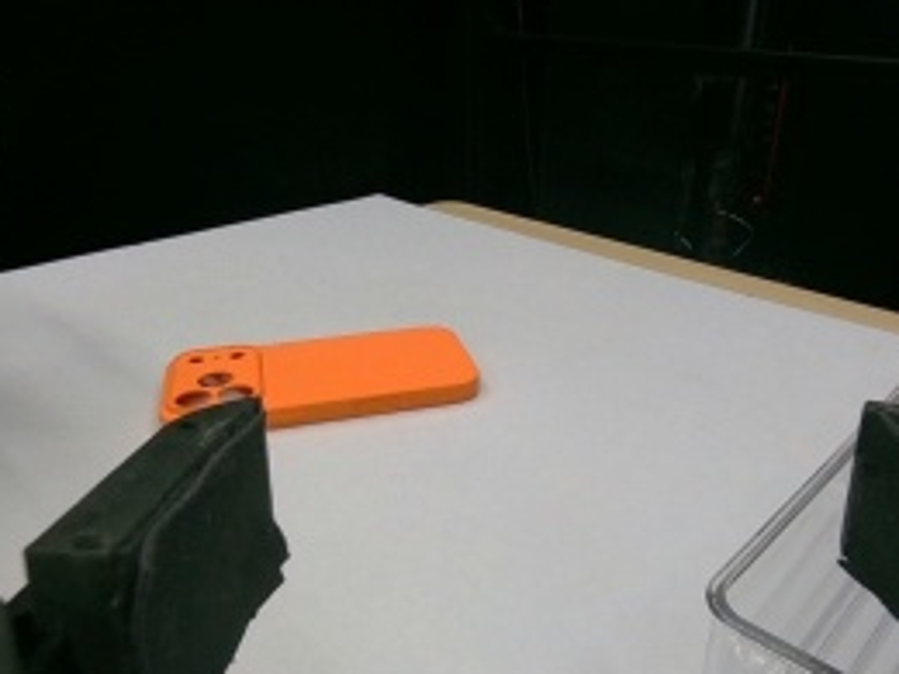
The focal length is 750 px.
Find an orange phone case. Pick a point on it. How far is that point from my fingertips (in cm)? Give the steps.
Where the fingertips would meet: at (552, 436), depth ≈ 11.2 cm
Orange phone case: at (354, 375), depth ≈ 37.2 cm
Forward = object depth − fingertip depth = 37.2 − 11.2 = 26.0 cm
Right of the fingertips ≈ -7.7 cm
Down from the fingertips ≈ -1.5 cm
Total distance = √(forward² + right² + down²) = √(26.0² + (-7.7)² + (-1.5)²) = 27.2 cm
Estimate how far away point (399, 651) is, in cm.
23.2
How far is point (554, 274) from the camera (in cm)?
53.8
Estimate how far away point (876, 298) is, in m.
1.70
